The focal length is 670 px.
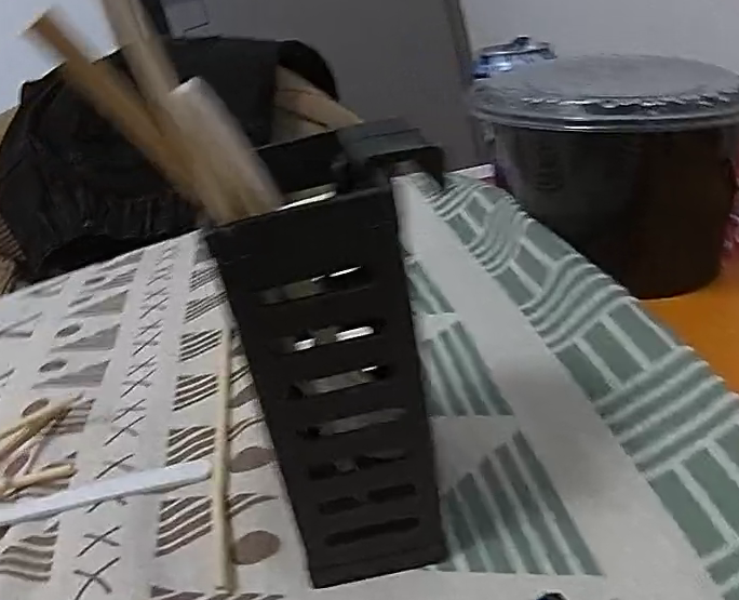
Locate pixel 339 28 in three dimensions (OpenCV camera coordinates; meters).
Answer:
(-0.055, -0.723, 1.663)

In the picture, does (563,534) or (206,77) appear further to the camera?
(206,77)

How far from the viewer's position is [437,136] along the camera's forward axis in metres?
1.85

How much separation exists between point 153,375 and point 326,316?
0.21 meters

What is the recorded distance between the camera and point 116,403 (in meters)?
0.32

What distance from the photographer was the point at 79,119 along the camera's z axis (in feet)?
1.97

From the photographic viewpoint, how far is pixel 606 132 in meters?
0.28

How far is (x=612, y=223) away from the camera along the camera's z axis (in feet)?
1.05

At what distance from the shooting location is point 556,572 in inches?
7.36

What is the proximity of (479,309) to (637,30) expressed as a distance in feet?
2.98

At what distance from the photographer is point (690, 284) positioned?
33.3 centimetres

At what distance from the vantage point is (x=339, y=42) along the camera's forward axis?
1.68m

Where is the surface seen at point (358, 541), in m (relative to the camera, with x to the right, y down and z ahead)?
(-0.002, 0.073, 0.194)

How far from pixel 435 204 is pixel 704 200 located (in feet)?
0.65

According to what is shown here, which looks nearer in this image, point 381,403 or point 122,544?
point 381,403

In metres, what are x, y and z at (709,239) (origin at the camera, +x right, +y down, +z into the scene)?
(0.183, -0.038, 0.323)

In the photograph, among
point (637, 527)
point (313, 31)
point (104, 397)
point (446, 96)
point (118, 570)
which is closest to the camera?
point (637, 527)

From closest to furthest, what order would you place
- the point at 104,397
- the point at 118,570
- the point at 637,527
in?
the point at 637,527 → the point at 118,570 → the point at 104,397

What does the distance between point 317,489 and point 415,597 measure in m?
0.05

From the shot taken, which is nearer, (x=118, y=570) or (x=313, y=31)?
(x=118, y=570)

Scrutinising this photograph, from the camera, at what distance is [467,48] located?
1752 mm

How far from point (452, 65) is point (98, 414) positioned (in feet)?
5.48

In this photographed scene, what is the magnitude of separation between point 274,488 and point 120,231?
16.31 inches
